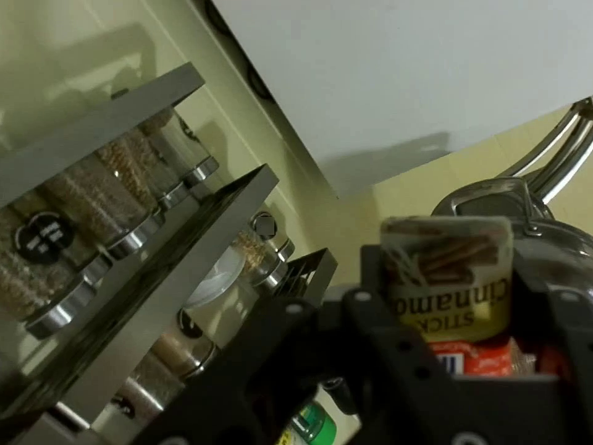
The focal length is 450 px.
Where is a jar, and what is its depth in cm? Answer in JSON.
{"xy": [85, 190], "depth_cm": 33.8}
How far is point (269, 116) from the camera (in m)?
0.68
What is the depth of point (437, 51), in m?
0.51
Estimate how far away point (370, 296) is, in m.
0.12
